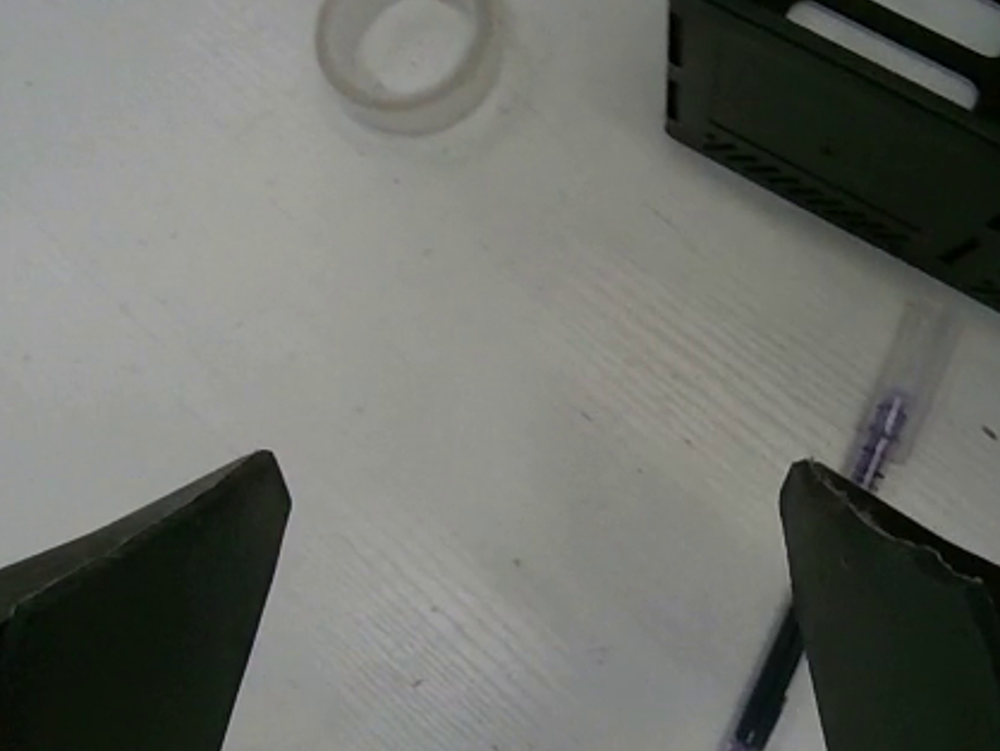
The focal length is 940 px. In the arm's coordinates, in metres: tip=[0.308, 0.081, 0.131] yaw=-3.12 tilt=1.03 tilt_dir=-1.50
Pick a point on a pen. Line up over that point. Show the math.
Pen: at (912, 374)
Where the gripper would land: (579, 492)
Offset right in the image ≈ 0.092 m
Offset up in the image ≈ 0.033 m
Image right, in the arm's axes = (cos(yaw), sin(yaw)) = (cos(-3.12), sin(-3.12)) = (-1.000, -0.022)
Image up, in the arm's axes = (-sin(yaw), cos(yaw)) = (0.022, -1.000)
Move = offset right × image right + offset up × image up = 0.092 × (-1.000, -0.022) + 0.033 × (0.022, -1.000) = (-0.091, -0.035) m
Target = tip + move = (0.308, 0.081) + (-0.091, -0.035) = (0.217, 0.046) m
Distance to move = √((-0.091)² + (-0.035)²) = 0.097 m
Lined up before the move (within 0.02 m)? 0.097 ≥ 0.02, so no
